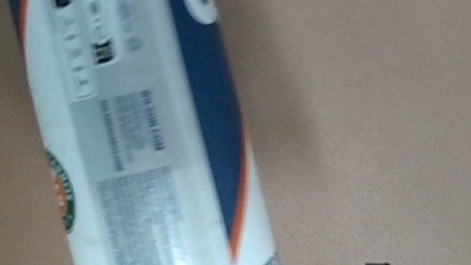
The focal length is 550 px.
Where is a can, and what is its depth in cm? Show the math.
Location: (155, 200)
Edges: (54, 180), (243, 134)
Span in pixels = sqrt((243 - 54)^2 + (180 - 134)^2) = 195 px
Physical span: about 6.2 cm
Distance = focal length * physical span / span in pixels = 550 * 6.2 / 195 = 17.5 cm
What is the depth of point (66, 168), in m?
0.170
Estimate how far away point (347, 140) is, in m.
0.246
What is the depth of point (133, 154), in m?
0.165
